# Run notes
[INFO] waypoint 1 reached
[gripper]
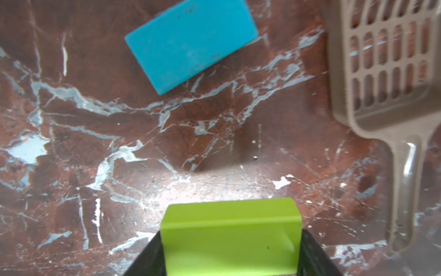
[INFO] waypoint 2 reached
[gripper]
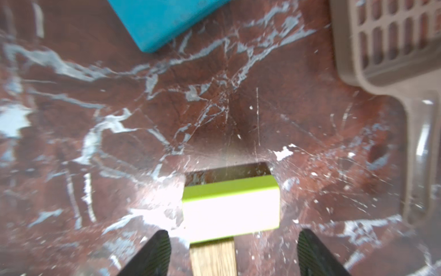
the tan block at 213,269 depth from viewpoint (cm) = 13
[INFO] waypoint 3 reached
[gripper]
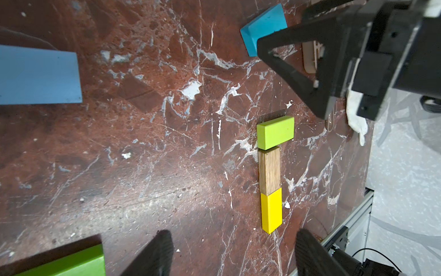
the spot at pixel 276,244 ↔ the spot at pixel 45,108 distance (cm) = 34
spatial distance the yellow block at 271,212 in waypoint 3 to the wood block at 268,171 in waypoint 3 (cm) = 6
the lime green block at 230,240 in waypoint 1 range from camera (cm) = 8
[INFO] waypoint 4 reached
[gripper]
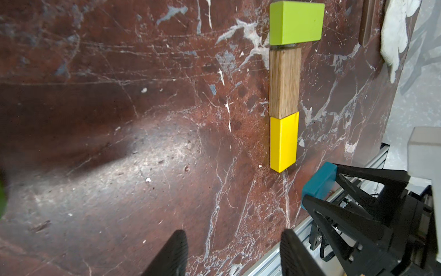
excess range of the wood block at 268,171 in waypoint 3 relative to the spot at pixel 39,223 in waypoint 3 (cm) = 11
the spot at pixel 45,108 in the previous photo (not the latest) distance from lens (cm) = 13
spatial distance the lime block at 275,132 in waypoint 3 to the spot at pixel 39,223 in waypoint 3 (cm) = 23
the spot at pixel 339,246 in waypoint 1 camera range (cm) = 16
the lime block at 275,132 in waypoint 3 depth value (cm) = 25
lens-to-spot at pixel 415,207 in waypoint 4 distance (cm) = 16
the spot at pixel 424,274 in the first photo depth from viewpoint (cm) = 19
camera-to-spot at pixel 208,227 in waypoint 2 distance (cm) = 12
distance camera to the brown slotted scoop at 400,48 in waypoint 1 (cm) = 12
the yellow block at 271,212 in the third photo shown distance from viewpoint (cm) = 27
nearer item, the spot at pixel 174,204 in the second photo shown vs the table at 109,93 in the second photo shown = table at 109,93 in the second photo shown
